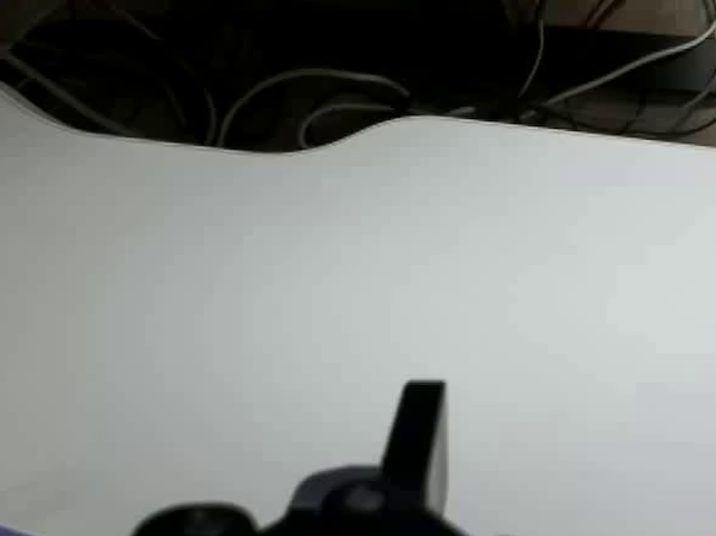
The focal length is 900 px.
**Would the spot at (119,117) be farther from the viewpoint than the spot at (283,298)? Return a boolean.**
true

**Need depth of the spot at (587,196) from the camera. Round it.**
45 centimeters

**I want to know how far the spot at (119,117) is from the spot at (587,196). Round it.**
114 centimeters

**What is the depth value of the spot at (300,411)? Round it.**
49 centimeters

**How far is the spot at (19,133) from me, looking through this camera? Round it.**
53 centimeters

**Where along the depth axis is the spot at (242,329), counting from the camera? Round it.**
50 centimeters

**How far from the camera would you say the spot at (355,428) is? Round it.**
48 centimeters

